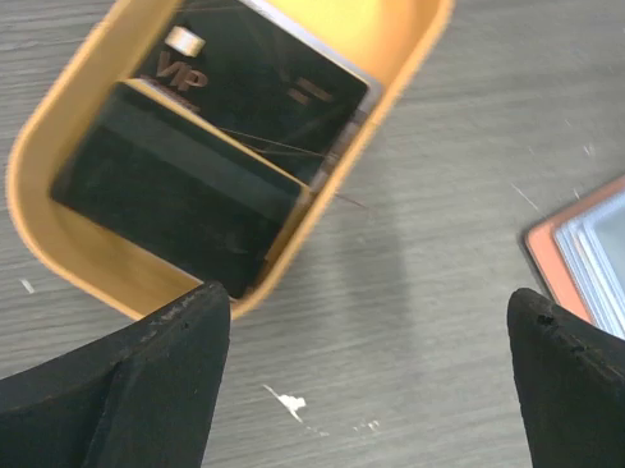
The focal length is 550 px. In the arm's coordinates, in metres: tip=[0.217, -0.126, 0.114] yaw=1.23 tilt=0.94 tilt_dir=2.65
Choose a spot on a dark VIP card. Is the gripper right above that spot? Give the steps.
Dark VIP card: pixel (272, 92)
Spot straight below the gripper: (326, 283)
Offset right in the picture: about -0.024 m
Offset up in the picture: about 0.081 m
Picture right, in the arm's axes = (cos(yaw), sin(yaw)) = (cos(1.23), sin(1.23)) = (0.334, 0.942)
Picture up, in the arm's axes = (-sin(yaw), cos(yaw)) = (-0.942, 0.334)
Move = offset right * picture right + offset up * picture up = -0.024 * (0.334, 0.942) + 0.081 * (-0.942, 0.334) = (-0.084, 0.004) m
Target = tip + move = (0.217, -0.126) + (-0.084, 0.004) = (0.133, -0.122) m
Distance to move = sqrt((-0.084)^2 + 0.004^2) = 0.084 m
Lined up (within 0.02 m)? 0.084 >= 0.02, so no
